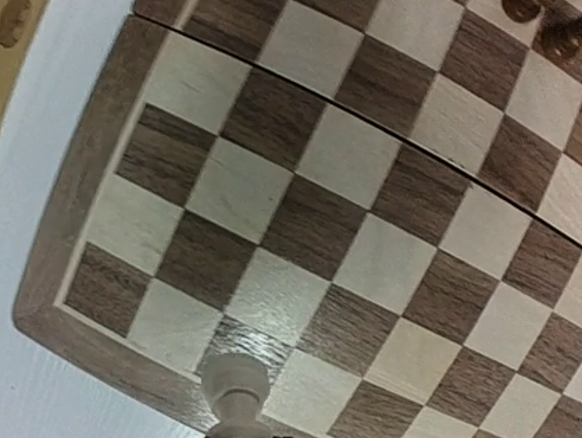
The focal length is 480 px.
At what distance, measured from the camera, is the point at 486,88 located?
168 millimetres

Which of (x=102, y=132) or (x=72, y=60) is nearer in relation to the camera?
(x=102, y=132)

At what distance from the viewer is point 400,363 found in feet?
0.60

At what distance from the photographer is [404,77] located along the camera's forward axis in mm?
168

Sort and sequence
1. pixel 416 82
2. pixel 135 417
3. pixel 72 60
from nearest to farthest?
pixel 416 82
pixel 72 60
pixel 135 417

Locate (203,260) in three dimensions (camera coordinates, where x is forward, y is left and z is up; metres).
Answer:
(0.177, 0.033, -0.016)

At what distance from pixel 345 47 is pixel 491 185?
0.07m

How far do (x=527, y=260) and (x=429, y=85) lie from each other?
0.259ft

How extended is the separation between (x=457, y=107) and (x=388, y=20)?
0.136 ft

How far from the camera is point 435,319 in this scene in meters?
0.18

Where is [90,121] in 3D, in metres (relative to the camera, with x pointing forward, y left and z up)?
(0.170, 0.077, 0.038)

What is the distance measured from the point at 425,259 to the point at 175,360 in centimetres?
10.6

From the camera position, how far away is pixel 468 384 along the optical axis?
7.23 inches

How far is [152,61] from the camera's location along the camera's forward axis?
0.17m

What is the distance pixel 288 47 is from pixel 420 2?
0.177 ft

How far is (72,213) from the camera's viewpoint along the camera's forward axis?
175mm

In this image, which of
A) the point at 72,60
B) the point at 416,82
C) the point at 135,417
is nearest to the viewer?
the point at 416,82

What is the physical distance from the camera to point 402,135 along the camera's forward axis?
171 millimetres

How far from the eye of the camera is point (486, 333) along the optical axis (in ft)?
0.59

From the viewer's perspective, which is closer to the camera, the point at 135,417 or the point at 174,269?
the point at 174,269

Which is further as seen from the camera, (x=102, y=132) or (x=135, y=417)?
(x=135, y=417)

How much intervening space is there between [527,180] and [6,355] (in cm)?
25.6

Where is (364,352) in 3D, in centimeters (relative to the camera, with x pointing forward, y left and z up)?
(18.2, -2.9, -5.2)
